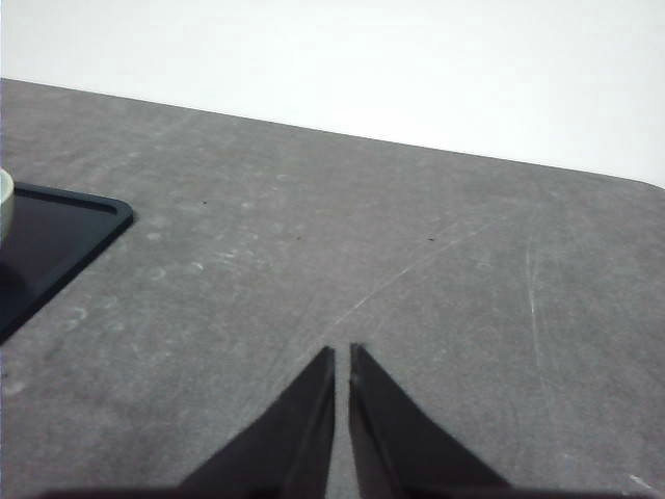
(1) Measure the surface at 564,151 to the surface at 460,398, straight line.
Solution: 53.0 cm
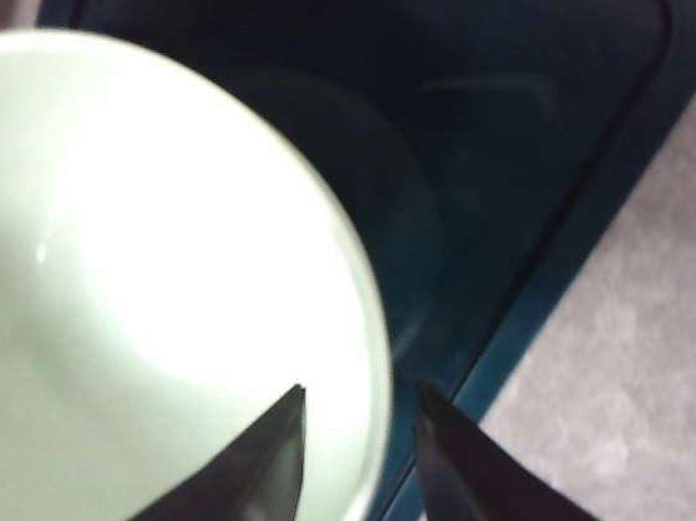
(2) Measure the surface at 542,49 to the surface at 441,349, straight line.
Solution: 8.1 cm
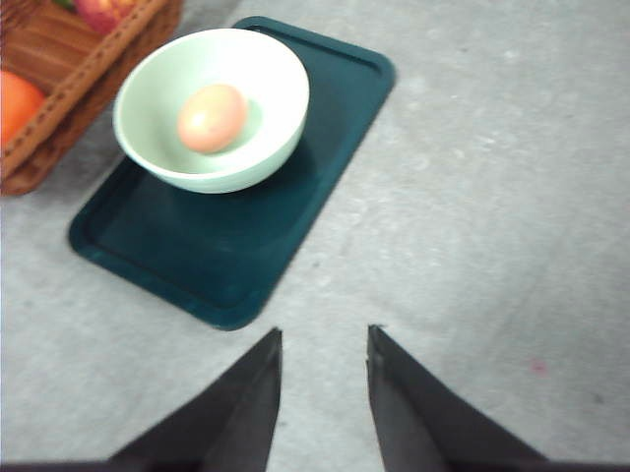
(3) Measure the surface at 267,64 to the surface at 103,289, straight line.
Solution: 20.3 cm
